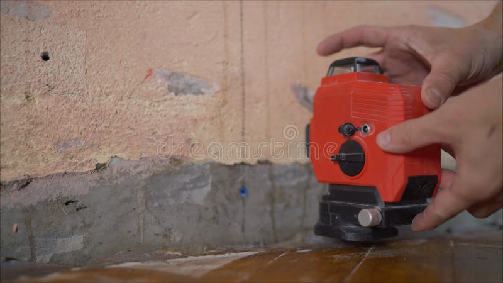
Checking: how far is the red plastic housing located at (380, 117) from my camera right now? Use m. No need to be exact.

around 0.44m

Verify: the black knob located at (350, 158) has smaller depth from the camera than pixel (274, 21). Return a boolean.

true

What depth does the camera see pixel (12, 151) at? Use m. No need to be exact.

around 0.42m

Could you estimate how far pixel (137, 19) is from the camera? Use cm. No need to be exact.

around 48cm

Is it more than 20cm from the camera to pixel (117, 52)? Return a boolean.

true

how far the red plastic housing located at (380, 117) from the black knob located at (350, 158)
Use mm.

around 45mm

